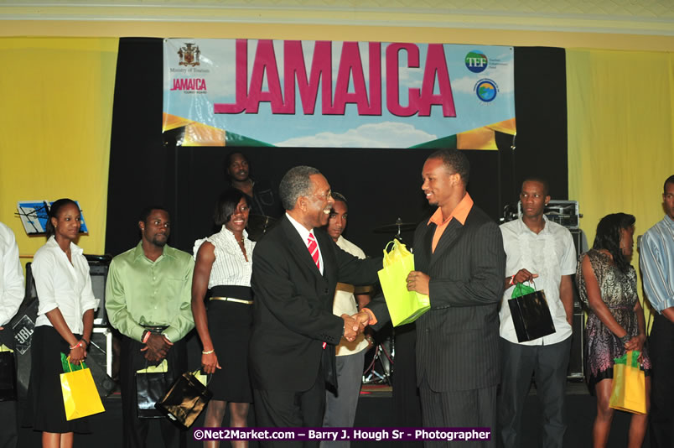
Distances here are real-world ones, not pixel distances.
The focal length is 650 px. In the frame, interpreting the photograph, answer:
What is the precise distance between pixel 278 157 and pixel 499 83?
2.67 meters

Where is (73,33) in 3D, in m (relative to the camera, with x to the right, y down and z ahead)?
(-3.00, -2.16, 7.40)

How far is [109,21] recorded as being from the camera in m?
7.43

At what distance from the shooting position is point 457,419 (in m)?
3.12

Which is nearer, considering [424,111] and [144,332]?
[144,332]

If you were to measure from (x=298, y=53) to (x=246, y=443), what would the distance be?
4504 mm

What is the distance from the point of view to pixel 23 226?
23.7 ft

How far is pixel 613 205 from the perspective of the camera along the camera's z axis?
773 centimetres

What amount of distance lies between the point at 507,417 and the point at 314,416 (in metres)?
2.04

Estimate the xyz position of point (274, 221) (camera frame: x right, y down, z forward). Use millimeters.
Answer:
(-570, -19, 5926)

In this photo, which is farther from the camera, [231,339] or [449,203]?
[231,339]

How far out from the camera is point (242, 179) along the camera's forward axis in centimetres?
707

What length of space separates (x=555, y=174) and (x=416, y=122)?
173cm

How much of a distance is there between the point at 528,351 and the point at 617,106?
4347mm

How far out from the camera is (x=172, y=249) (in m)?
4.79

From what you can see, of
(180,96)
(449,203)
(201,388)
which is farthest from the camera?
(180,96)

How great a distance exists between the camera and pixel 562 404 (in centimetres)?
469

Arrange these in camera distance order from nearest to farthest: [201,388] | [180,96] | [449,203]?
[449,203] → [201,388] → [180,96]

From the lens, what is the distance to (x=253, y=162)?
7273 mm

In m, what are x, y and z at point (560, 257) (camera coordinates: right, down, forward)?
(1.70, 0.25, 4.94)

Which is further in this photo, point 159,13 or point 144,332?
point 159,13

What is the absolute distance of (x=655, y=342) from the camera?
473cm

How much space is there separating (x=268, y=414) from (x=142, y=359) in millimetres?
1682
